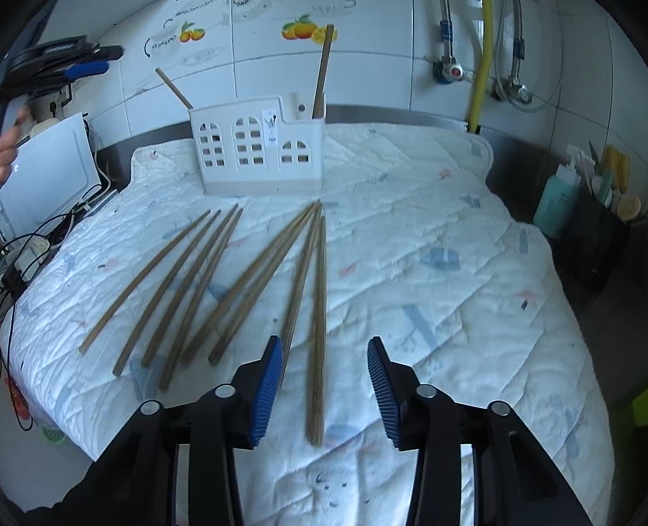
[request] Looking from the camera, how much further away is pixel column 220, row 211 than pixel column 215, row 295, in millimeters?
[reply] Something like 114 millimetres.
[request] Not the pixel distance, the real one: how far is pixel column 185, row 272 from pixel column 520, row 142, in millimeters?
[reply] Estimated: 594 millimetres.
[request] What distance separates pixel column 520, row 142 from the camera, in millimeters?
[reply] Somewhere near 356 millimetres.
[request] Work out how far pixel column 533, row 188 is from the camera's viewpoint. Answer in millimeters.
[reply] Pixel column 533, row 188 sits about 401 millimetres away.
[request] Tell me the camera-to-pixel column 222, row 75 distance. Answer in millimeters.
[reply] Estimated at 388 millimetres.
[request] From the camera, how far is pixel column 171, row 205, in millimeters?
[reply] Roughly 357 millimetres.
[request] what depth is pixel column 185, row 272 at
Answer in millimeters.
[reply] 235 millimetres or so.
